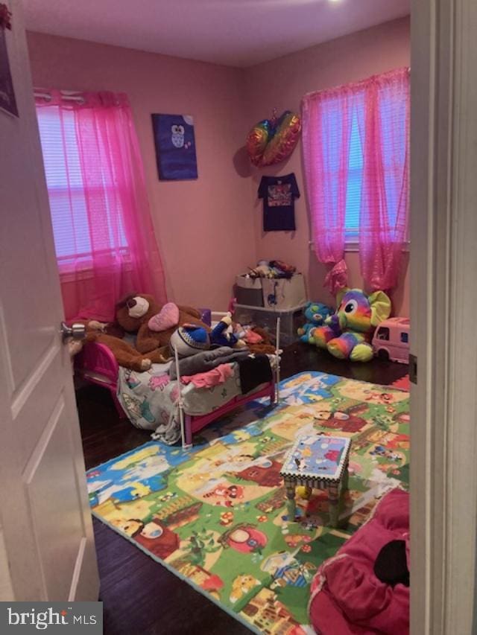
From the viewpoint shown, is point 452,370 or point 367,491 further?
point 367,491

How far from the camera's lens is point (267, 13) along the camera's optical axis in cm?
340

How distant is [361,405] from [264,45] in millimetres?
2966

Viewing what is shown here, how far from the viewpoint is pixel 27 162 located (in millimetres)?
1317

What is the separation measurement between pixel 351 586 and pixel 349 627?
111 mm

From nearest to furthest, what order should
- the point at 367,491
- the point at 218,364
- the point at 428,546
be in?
1. the point at 428,546
2. the point at 367,491
3. the point at 218,364

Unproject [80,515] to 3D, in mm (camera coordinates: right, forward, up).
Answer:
(-491, 1593, -617)

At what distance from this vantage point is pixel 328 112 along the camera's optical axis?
13.9 feet

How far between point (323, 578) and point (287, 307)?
123 inches

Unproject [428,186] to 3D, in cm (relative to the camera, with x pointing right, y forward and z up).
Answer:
(33, 88, 23)

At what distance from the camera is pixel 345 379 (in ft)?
12.1

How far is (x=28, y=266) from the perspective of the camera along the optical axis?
4.07 feet

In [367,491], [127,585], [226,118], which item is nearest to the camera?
[127,585]

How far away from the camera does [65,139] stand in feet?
11.6

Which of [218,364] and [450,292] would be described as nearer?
[450,292]

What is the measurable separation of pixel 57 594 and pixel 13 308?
0.71 m

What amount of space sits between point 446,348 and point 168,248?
3.66 metres

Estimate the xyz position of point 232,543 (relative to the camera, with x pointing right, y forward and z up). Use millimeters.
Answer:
(-25, 2014, -892)

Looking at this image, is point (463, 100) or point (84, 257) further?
point (84, 257)

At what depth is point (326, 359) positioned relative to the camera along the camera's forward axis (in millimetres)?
4137

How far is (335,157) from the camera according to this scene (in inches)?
169

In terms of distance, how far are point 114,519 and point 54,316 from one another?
1147mm

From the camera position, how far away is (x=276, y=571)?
6.05 feet
